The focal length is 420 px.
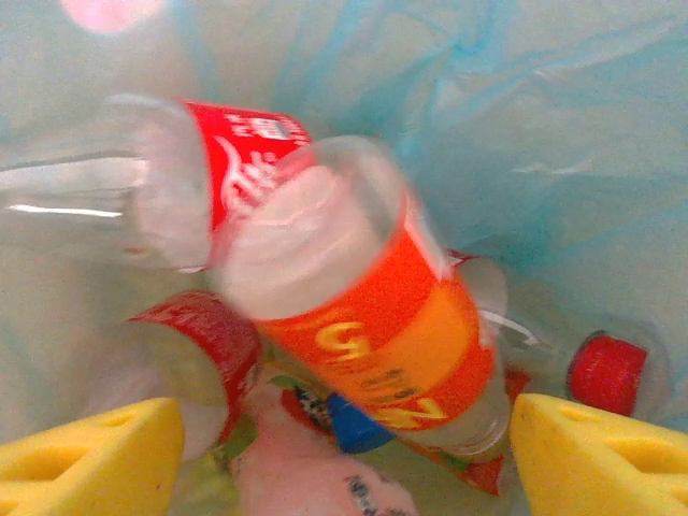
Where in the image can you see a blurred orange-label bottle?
(376, 321)

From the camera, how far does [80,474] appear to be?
0.202 feet

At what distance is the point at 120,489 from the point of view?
0.070m

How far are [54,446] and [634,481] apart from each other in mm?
90

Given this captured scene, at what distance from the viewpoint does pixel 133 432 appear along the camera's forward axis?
0.075m

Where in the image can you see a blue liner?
(539, 129)

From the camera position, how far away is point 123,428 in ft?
0.246

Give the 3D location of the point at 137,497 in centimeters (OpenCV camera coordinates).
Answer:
(-3.6, 4.3, 7.5)

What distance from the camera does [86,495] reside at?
0.200 ft

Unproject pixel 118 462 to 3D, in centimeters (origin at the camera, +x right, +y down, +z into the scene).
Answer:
(-3.6, 3.4, 6.9)

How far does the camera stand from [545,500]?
0.260ft

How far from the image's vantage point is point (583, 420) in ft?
0.253

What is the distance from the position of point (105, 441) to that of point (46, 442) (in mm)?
11

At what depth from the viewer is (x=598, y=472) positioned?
0.208 ft

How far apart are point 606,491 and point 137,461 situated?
0.251 ft
